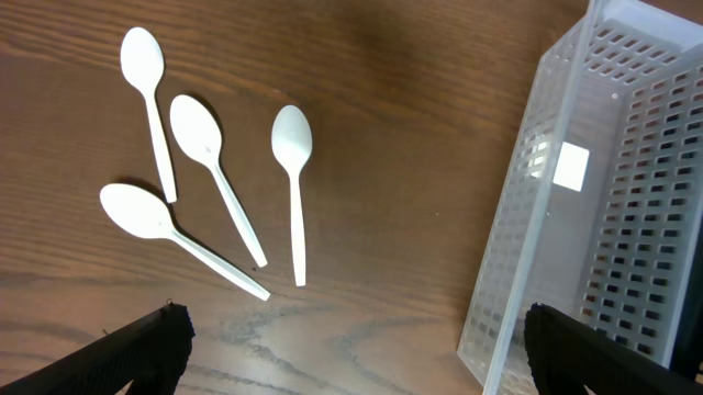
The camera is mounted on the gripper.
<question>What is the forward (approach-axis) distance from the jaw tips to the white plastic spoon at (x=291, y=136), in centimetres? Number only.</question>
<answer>25.3</answer>
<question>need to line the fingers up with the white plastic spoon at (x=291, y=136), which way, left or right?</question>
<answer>left</answer>
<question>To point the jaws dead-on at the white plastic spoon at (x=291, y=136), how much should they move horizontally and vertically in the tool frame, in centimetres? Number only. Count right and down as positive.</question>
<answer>-5.8, 2.2</answer>
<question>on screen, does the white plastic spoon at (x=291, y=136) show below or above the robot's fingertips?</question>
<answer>above</answer>
